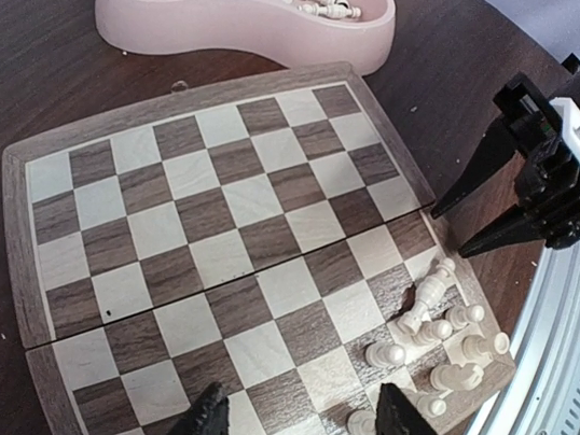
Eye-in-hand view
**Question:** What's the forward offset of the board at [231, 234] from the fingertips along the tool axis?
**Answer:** approx. 4.9 inches

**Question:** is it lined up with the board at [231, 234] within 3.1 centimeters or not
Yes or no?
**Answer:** no

